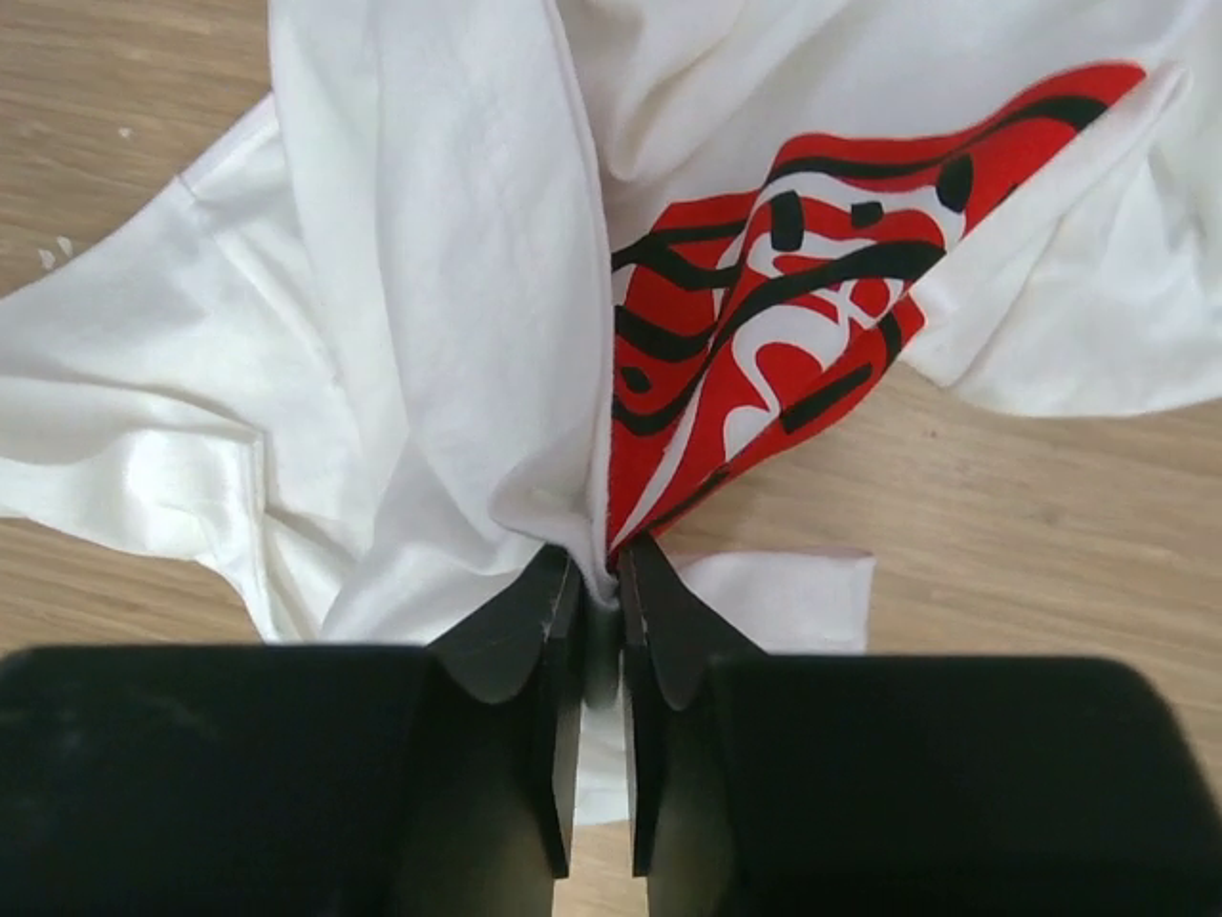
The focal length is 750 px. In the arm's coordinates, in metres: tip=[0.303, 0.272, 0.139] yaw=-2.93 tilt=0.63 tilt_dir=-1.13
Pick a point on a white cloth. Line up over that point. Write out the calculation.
White cloth: pixel (319, 383)
Where the gripper would land: (650, 445)
Gap right in the picture ≈ -0.125 m
Gap up in the picture ≈ 0.012 m
Picture right, in the arm's axes = (cos(yaw), sin(yaw)) = (cos(-2.93), sin(-2.93)) = (-0.978, -0.210)
Picture up, in the arm's axes = (-sin(yaw), cos(yaw)) = (0.210, -0.978)
Move = gap right · picture right + gap up · picture up = -0.125 · (-0.978, -0.210) + 0.012 · (0.210, -0.978) = (0.125, 0.015) m
New position = tip + move = (0.303, 0.272) + (0.125, 0.015) = (0.428, 0.287) m
Distance to move = √(0.125² + 0.015²) = 0.126 m
Lined up before moving (within 0.02 m)? 0.126 ≥ 0.02, so no
